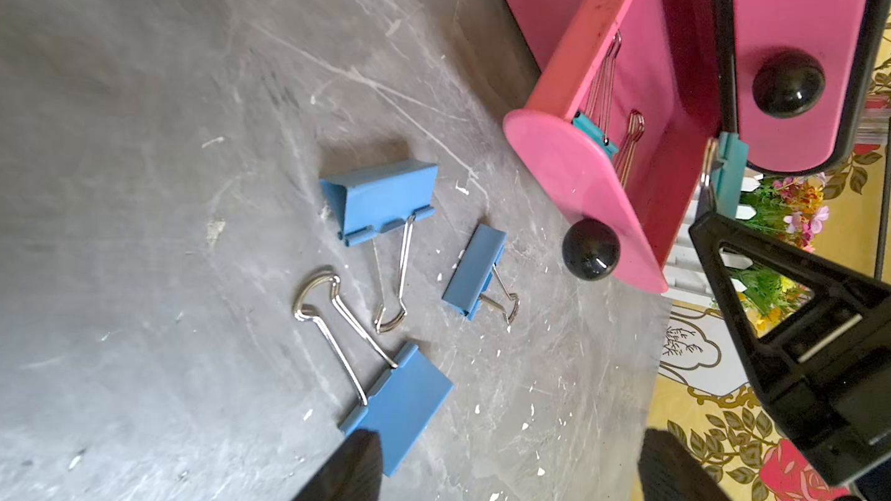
In tool terms, how much left/right and up/down until the tool tip points at the knob located at (789,80)? (Unit: mm)
Right 145 millimetres, up 51 millimetres
Measure the gap from the fingertips to the blue binder clip located at (404,398). (Unit: mm)
About 131 millimetres
Distance the end effector must still advance to come level with the knob located at (789,80)? (Unit: mm)
About 155 millimetres
